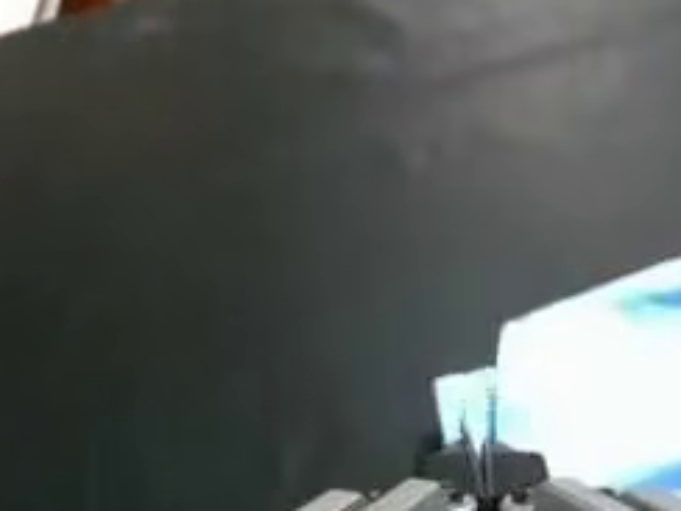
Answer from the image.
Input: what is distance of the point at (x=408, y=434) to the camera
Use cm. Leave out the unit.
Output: 27.6
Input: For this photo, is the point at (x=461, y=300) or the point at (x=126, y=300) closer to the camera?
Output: point at (x=461, y=300)
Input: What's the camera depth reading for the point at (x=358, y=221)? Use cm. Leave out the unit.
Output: 35.4
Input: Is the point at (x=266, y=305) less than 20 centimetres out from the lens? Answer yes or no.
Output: no
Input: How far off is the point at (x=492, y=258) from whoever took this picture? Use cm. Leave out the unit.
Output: 31.9
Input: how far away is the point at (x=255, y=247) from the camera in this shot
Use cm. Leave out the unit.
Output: 36.1
